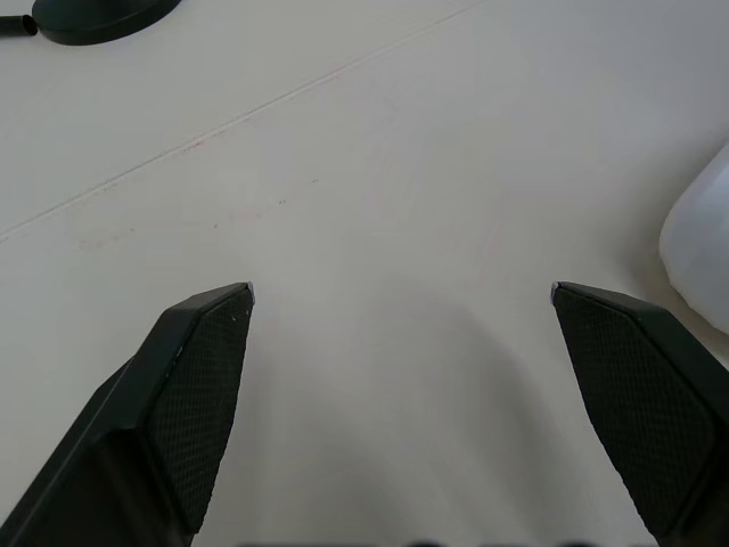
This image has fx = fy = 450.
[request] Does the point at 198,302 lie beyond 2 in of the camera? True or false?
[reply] True
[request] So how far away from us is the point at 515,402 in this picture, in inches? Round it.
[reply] It's 5 in away.
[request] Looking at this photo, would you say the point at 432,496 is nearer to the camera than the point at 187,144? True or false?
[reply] True
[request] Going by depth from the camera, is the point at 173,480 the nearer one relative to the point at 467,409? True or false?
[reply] True
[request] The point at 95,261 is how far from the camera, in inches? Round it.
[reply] Somewhere near 7 in.
